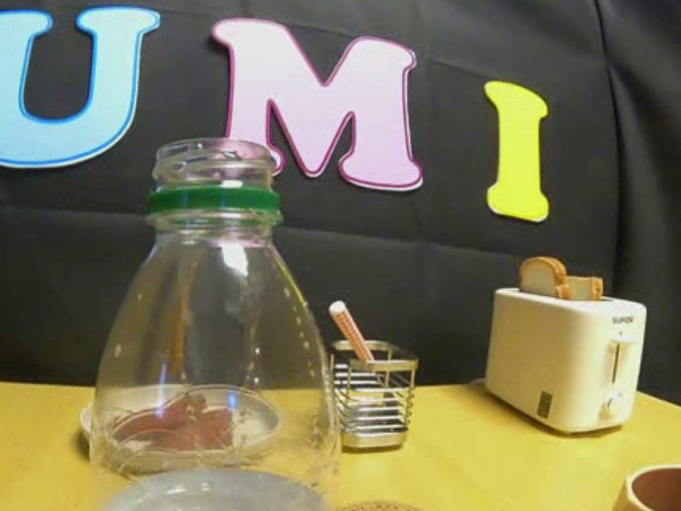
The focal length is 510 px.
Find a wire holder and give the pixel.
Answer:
(373, 397)

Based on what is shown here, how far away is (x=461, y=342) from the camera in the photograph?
843mm

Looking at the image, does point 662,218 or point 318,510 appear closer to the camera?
point 318,510

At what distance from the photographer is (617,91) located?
1078 mm

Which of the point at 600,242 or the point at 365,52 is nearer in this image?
the point at 365,52

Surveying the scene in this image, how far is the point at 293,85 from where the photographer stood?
0.721m

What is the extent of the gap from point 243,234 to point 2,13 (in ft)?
2.458

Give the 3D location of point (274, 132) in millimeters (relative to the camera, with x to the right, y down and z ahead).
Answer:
(-87, -202, 709)

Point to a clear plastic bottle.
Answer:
(213,467)

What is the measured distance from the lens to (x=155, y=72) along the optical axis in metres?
0.642

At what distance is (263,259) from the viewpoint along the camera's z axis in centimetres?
11.3

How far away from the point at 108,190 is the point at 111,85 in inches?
6.78

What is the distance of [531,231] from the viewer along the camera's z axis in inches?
36.36

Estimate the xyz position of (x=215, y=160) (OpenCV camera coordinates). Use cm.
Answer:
(-2.7, -2.5, 11.0)

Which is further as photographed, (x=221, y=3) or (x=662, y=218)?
(x=662, y=218)

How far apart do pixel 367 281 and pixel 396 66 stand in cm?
40.7

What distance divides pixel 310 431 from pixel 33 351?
62.3 centimetres

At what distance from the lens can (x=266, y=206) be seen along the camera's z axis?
4.58 inches

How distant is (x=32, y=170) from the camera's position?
0.574 metres

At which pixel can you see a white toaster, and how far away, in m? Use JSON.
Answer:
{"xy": [565, 358], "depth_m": 0.528}
